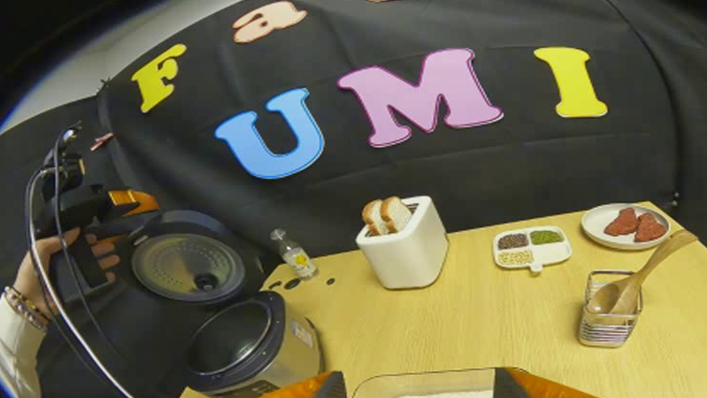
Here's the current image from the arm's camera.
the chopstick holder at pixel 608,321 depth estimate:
0.212 m
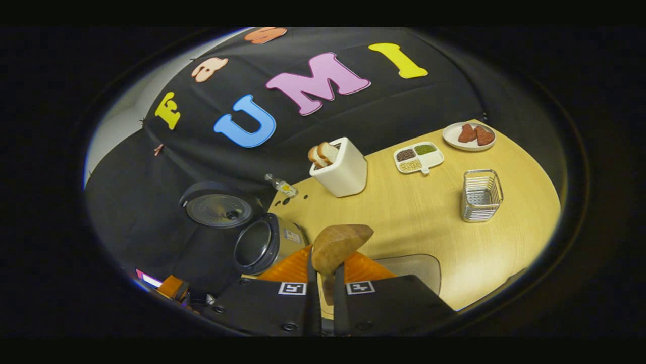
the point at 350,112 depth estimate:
0.533 m
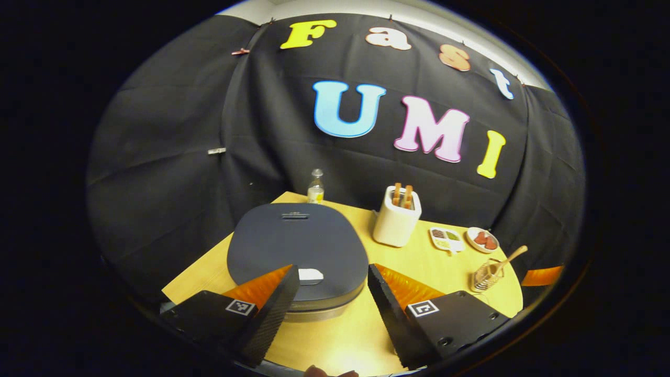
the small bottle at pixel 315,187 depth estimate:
0.690 m
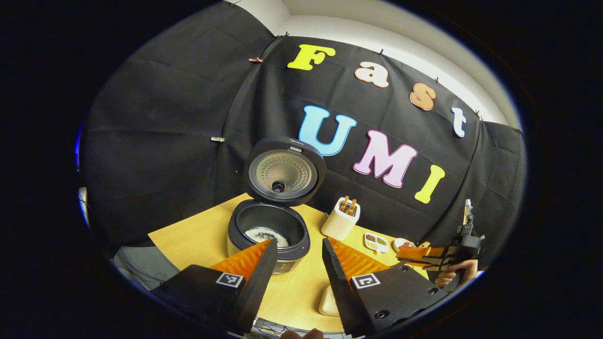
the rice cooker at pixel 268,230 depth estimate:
0.474 m
